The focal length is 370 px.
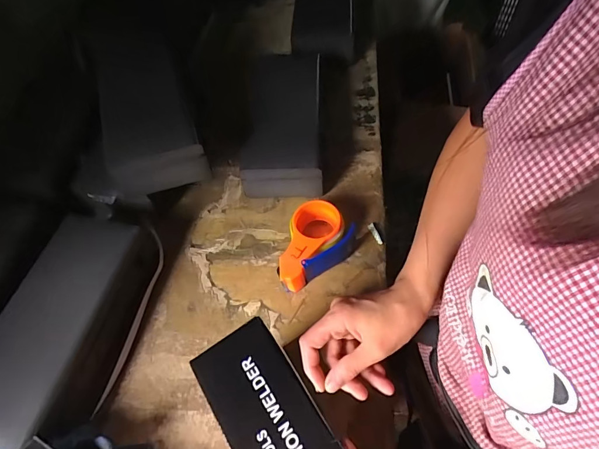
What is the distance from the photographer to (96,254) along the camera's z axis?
2.178 feet

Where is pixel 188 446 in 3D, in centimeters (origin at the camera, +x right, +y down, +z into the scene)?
(-15.4, 30.7, 51.3)

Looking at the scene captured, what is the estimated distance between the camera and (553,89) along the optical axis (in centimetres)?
21.2

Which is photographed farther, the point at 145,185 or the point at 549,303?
the point at 145,185

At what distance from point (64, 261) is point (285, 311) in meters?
0.406

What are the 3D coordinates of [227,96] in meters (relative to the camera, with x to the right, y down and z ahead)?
(-0.174, -0.310, 0.897)

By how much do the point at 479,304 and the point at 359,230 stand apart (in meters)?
0.410

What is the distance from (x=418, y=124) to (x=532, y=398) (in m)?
1.323

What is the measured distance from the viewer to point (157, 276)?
64.8cm

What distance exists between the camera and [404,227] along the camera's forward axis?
1.424 metres

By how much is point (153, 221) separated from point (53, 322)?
0.260 m

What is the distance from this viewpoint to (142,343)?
23.31 inches

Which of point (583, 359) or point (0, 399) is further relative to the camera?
point (0, 399)

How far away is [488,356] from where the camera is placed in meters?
0.268

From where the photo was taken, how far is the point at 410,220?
4.669ft

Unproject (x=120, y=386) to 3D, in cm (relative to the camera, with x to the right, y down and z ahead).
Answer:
(-26.9, 24.4, 55.8)

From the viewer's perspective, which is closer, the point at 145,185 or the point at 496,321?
the point at 496,321

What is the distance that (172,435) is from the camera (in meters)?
0.521

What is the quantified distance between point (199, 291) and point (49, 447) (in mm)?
275

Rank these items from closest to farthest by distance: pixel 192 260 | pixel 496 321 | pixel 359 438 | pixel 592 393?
pixel 592 393
pixel 496 321
pixel 359 438
pixel 192 260

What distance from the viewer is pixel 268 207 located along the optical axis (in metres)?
0.712

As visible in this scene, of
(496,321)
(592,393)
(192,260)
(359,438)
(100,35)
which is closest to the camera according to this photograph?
(592,393)

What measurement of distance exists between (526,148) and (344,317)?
215 mm
